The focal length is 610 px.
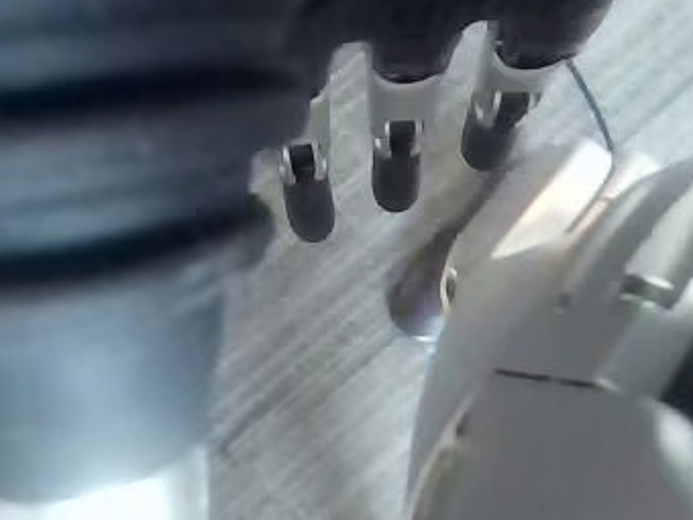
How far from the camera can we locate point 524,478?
0.124m

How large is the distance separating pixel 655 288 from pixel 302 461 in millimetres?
445

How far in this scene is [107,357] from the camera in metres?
0.056

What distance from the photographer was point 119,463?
0.282 ft

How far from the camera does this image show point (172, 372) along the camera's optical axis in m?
0.064

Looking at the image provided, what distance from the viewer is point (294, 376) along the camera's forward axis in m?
0.528

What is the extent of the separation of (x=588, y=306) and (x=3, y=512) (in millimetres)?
124

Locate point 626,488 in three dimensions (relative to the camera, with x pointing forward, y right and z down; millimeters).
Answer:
(102, 47, 38)

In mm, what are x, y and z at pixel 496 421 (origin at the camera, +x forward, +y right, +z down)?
(145, 36, 38)

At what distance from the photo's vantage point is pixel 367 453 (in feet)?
1.755

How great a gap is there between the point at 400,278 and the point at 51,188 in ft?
1.667

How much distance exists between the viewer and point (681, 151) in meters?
0.596

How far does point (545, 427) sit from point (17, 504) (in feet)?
0.329

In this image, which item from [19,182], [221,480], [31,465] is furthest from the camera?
[221,480]

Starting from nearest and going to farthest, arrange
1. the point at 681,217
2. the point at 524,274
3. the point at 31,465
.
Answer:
1. the point at 31,465
2. the point at 681,217
3. the point at 524,274

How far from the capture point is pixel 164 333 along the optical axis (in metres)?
0.059

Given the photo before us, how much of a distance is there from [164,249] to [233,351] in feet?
1.578

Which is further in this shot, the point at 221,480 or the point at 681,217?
the point at 221,480

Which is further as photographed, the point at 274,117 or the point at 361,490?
the point at 361,490

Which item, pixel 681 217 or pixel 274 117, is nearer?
pixel 274 117

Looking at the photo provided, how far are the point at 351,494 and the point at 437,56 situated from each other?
0.446 meters

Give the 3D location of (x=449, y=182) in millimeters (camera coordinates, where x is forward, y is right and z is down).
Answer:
(561, 90, -66)

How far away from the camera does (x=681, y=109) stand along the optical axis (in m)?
0.599
